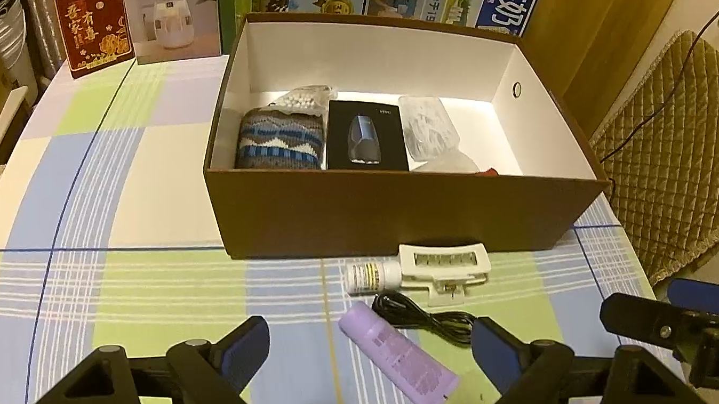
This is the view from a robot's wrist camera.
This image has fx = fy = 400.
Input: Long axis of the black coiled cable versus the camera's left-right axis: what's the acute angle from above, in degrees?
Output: 19 deg
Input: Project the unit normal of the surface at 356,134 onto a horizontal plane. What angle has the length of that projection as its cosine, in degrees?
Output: 88 deg
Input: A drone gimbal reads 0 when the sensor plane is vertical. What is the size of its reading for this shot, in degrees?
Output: 52 deg
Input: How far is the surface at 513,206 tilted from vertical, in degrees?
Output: 0 deg
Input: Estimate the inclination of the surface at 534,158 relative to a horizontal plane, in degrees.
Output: 90 deg
